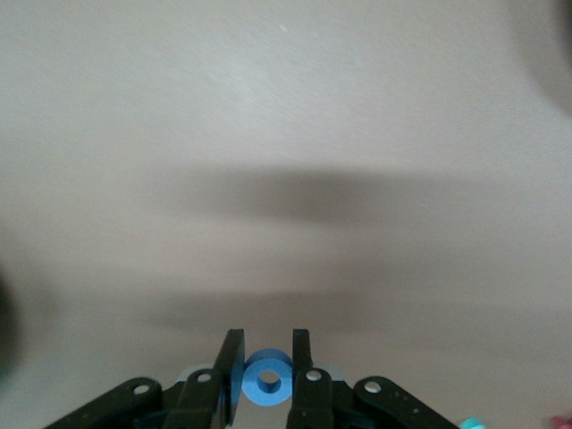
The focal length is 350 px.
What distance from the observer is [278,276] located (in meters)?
0.23

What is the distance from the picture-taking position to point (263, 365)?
0.15 metres

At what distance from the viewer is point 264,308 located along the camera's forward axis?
0.23 meters

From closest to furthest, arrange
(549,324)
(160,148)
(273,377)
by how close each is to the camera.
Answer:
(273,377)
(160,148)
(549,324)

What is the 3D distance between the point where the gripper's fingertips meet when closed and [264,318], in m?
0.07

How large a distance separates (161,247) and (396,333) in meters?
0.17

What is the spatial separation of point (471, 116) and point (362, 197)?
3.08 inches

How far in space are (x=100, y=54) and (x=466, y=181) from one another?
0.748ft

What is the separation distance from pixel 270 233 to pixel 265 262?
19mm

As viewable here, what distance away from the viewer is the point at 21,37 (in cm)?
19.6

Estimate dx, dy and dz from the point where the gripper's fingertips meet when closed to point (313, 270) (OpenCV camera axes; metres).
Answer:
(0.026, -0.029, 0.060)

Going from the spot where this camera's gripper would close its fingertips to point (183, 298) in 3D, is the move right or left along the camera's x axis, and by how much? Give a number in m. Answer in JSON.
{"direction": "left", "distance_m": 0.060}

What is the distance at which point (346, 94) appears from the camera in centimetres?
20.0

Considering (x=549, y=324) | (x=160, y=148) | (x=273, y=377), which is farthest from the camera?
(x=549, y=324)

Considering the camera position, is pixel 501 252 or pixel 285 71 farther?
pixel 501 252

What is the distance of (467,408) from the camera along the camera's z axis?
0.24 metres

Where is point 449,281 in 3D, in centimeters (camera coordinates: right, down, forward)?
(10.4, 4.1, 22.4)

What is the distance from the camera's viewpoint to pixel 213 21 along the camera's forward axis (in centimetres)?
19.3

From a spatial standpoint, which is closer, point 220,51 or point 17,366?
point 220,51

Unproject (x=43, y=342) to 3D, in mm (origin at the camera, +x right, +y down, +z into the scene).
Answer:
(-171, 87, 239)

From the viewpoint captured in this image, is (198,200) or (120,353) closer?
(198,200)

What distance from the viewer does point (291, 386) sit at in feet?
0.51

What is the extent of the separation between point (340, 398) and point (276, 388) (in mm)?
54

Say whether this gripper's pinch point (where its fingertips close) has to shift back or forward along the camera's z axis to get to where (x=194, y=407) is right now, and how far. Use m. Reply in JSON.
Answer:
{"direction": "back", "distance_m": 0.069}

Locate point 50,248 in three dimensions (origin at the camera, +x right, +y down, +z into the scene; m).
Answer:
(-0.156, 0.020, 0.224)

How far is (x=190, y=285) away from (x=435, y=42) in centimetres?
20.8

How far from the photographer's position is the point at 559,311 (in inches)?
8.92
